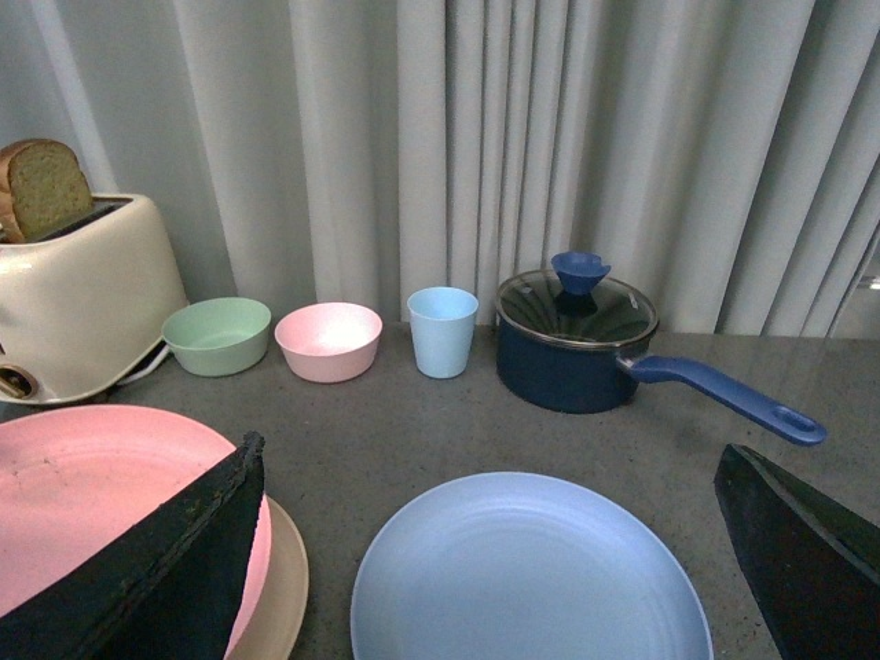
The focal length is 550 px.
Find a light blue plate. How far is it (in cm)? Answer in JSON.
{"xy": [499, 564], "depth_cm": 39.1}
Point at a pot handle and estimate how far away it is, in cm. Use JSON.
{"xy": [787, 422], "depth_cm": 40.6}
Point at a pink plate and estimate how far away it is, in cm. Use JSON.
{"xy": [87, 470], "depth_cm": 41.1}
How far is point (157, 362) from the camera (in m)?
0.60
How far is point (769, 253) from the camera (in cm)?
63.6
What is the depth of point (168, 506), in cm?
7.9
